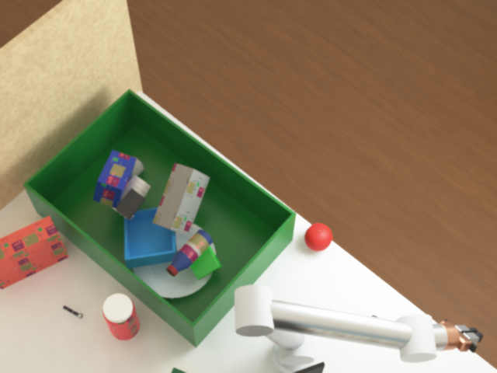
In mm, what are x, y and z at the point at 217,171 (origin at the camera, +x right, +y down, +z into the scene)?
(-87, -42, 2232)

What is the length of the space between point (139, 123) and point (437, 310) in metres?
1.233

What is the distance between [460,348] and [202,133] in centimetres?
152.3

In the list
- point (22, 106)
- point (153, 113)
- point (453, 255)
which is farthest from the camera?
point (453, 255)

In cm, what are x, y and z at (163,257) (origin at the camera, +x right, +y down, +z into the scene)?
(-22.2, 18.5, 210.4)

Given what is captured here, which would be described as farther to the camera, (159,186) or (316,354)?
(159,186)

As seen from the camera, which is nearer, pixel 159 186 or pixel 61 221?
pixel 61 221

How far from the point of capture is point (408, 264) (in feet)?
9.464

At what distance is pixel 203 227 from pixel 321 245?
1.097 feet

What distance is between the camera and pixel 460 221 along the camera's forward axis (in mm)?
2967

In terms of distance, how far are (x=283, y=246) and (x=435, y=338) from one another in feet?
1.677

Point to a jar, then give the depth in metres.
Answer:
(121, 316), 1.969 metres

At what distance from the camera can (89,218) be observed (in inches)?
88.87

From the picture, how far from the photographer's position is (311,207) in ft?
9.794

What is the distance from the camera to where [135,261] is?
210.2cm

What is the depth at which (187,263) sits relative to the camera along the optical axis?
6.765ft

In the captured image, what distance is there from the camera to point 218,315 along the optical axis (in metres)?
2.071

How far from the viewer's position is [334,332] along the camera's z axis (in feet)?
5.877
